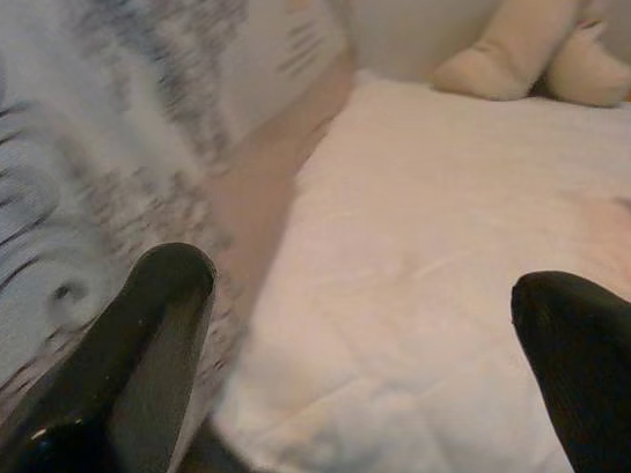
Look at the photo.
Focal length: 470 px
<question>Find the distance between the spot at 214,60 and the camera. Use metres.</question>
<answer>0.464m</answer>
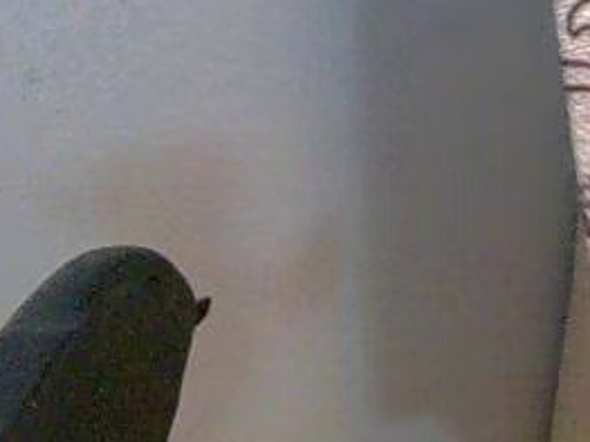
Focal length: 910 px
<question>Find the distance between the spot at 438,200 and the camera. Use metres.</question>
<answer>0.444m</answer>
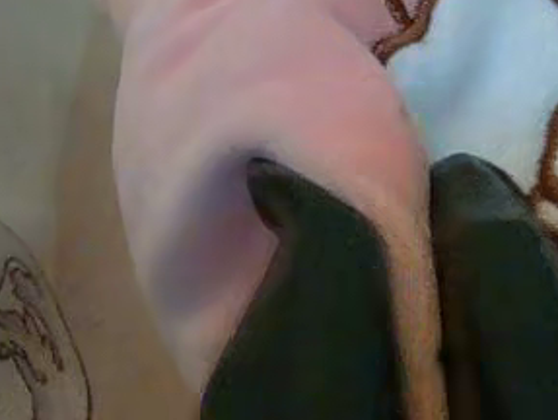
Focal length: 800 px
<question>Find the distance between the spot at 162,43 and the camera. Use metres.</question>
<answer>0.145m</answer>
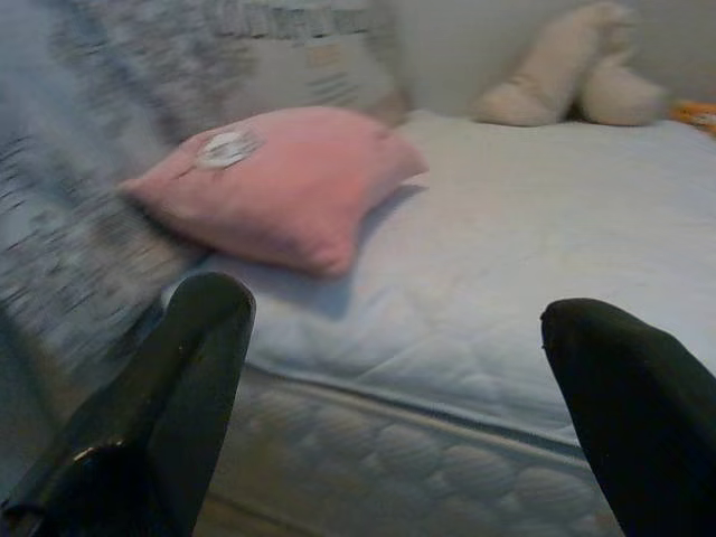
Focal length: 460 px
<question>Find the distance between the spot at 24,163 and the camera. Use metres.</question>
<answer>0.414m</answer>
